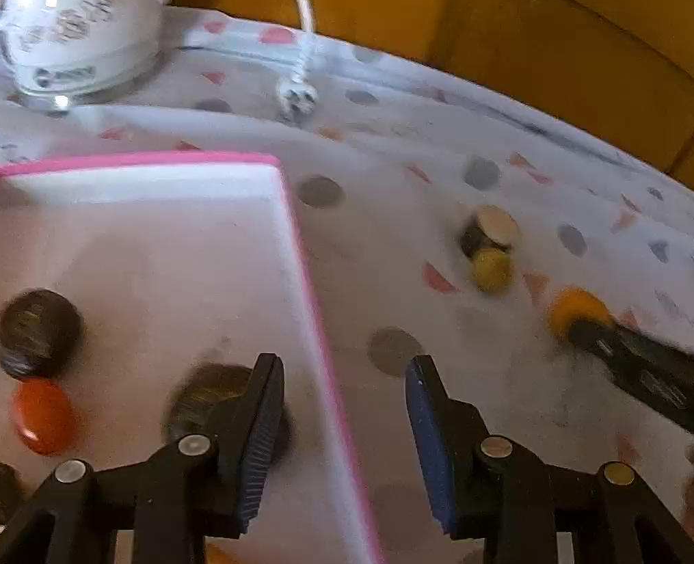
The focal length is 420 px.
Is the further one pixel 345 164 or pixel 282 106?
pixel 282 106

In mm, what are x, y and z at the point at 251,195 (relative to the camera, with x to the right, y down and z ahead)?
(-56, -50, 239)

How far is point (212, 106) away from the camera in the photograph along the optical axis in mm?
304

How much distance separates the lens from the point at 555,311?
241mm

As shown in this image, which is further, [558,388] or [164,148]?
[164,148]

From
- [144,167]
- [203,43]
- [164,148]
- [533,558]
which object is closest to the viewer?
[533,558]

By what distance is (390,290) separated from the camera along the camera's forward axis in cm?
23.2

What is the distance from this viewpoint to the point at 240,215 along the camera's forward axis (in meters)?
0.234

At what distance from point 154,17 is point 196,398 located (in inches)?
12.46

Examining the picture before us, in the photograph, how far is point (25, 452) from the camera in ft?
0.413

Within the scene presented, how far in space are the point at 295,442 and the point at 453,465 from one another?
0.104m

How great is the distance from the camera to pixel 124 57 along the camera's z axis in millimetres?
273

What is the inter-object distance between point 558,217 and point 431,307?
0.181 meters

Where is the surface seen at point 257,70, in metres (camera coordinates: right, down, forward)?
(-0.085, -0.200, 0.357)

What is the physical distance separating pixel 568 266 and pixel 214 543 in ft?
0.990

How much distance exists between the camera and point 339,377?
190mm

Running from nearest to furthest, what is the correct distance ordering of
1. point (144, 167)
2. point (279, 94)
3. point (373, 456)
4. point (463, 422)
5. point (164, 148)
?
1. point (463, 422)
2. point (373, 456)
3. point (144, 167)
4. point (164, 148)
5. point (279, 94)

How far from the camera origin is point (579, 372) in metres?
0.234

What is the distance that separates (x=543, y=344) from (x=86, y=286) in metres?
0.262

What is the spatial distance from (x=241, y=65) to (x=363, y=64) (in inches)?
4.71

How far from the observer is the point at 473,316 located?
23.8 centimetres

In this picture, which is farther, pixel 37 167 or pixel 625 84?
pixel 625 84

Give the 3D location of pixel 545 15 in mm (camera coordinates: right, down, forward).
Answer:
(215, -280, 344)
